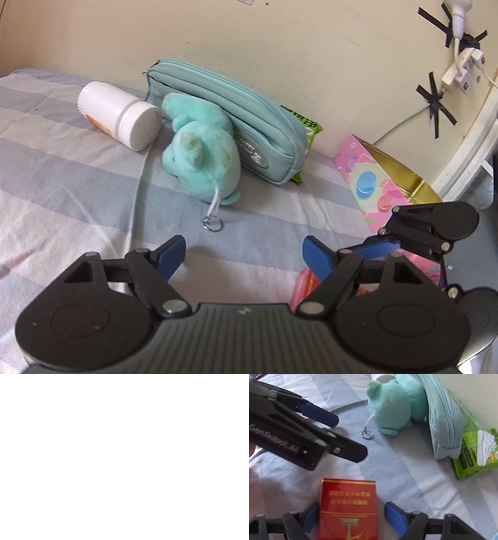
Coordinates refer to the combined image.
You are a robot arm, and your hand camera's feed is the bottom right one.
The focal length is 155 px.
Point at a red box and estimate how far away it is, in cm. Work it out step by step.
Pixel: (349, 513)
Opposite edges: (318, 515), (377, 515)
Size in the image = 377 - 318 = 59 px
Actual size ≈ 4.5 cm
Depth = focal length × actual size / size in the image = 155 × 4.5 / 59 = 11.8 cm
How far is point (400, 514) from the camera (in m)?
0.104
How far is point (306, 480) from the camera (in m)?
0.157
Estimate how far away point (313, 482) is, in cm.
15.7
